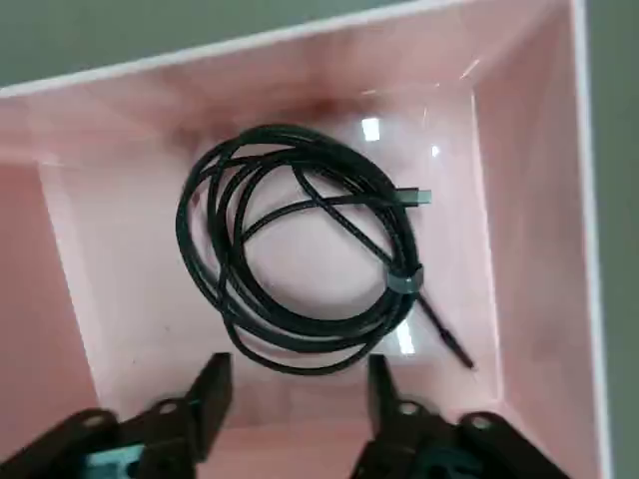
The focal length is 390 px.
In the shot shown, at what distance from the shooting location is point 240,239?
26.0cm

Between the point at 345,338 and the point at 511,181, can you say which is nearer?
the point at 511,181

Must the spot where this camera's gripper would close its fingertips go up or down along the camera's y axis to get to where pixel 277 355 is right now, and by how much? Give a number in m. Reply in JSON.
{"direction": "down", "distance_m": 0.029}

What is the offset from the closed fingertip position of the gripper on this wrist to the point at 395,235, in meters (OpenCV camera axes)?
(0.055, -0.057, 0.088)

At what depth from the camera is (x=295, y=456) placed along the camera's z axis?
0.260m

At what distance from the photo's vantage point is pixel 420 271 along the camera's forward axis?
0.241m

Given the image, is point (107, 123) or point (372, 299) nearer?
point (107, 123)

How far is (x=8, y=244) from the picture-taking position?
0.809ft

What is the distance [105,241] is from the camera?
278 millimetres

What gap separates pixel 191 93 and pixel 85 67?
12.4cm

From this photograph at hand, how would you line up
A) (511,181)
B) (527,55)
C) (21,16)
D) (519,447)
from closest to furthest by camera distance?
(519,447), (527,55), (511,181), (21,16)

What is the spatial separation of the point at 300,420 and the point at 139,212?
19.0cm

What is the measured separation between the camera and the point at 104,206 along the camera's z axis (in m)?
0.273

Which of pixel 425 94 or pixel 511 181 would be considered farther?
pixel 425 94

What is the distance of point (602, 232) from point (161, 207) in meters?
0.293

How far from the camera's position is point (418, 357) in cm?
26.9

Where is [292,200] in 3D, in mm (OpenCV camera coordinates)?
(-19, -30, 259)

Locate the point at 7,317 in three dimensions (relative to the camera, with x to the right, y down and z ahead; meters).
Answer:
(-0.197, 0.046, 0.241)

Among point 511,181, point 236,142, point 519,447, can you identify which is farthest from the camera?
point 236,142

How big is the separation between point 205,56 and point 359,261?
157 mm

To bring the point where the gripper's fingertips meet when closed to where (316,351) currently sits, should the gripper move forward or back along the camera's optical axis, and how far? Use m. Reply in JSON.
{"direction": "forward", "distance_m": 0.109}

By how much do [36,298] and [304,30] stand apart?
249 mm

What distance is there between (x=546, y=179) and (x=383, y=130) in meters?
0.106

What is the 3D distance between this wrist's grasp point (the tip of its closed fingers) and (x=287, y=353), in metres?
0.126

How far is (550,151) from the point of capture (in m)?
0.166

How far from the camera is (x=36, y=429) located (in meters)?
0.248

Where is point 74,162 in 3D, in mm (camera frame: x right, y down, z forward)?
(-173, -58, 269)
